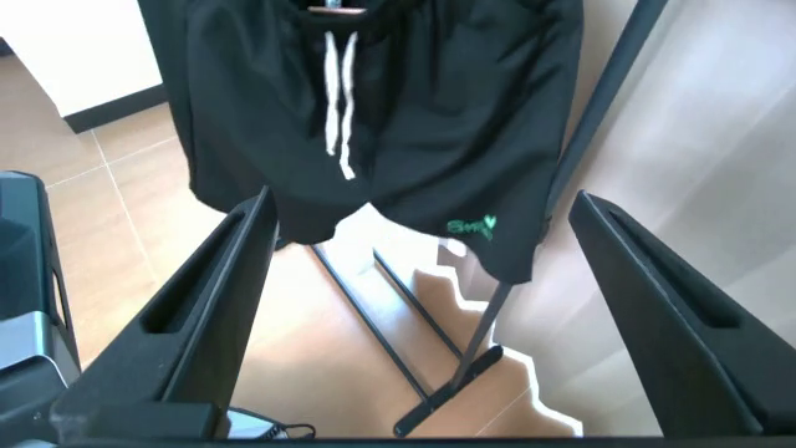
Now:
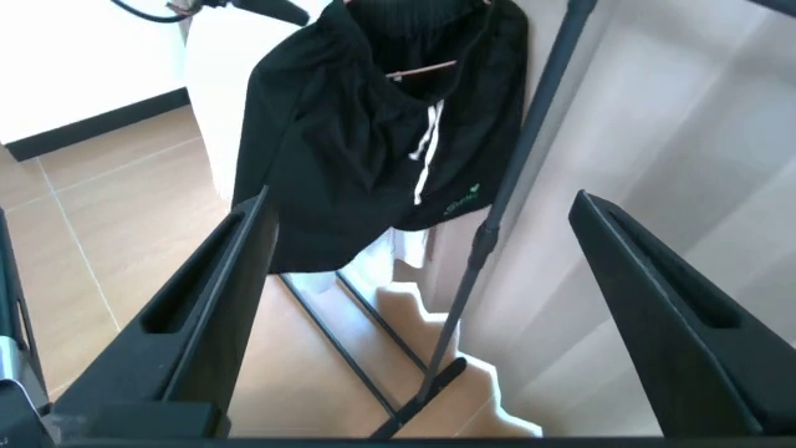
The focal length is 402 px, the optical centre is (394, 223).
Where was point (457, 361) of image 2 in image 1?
[492, 350]
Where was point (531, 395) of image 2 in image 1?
[574, 389]
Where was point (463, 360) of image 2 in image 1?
[499, 349]
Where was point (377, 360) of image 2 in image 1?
[411, 343]
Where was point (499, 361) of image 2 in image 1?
[537, 353]
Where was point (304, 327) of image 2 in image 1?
[339, 306]
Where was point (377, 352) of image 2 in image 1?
[412, 336]
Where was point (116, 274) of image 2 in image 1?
[161, 245]
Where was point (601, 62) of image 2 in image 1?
[686, 28]
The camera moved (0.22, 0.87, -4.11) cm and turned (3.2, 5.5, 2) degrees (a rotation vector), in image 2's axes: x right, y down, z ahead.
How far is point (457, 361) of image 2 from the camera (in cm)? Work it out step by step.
Same point in image 1: (492, 350)
Lens distortion: small
Corrected for the turn = (492, 350) rotated by (-3.2, -5.5, -2) degrees = (458, 370)
Disparity in y = 370 − 361 = 9 px, too small to triangulate
Estimated depth ≈ 129.2 cm
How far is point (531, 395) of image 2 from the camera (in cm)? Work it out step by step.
Same point in image 1: (574, 389)
Lens distortion: small
Corrected for the turn = (574, 389) rotated by (-3.2, -5.5, -2) degrees = (539, 403)
Disparity in x = 539 − 531 = 8 px, too small to triangulate
Estimated depth ≈ 113.6 cm
